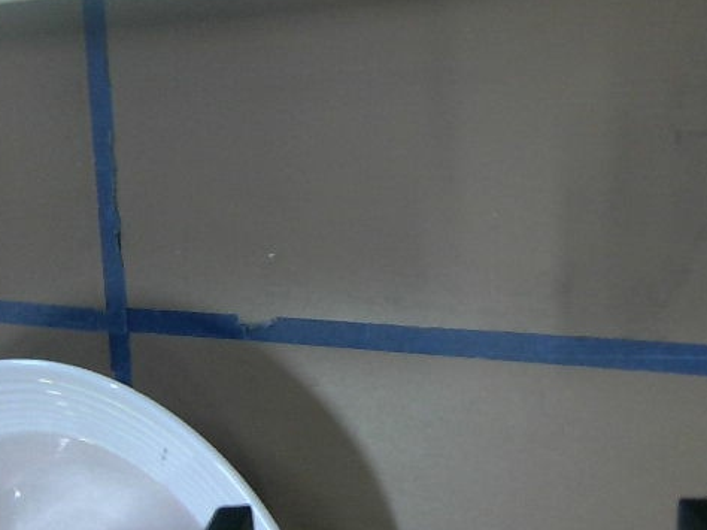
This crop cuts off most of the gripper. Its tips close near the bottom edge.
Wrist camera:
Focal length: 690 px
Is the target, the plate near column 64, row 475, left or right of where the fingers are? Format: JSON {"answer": "left"}
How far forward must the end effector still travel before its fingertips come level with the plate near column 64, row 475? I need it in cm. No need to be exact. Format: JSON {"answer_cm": 12}
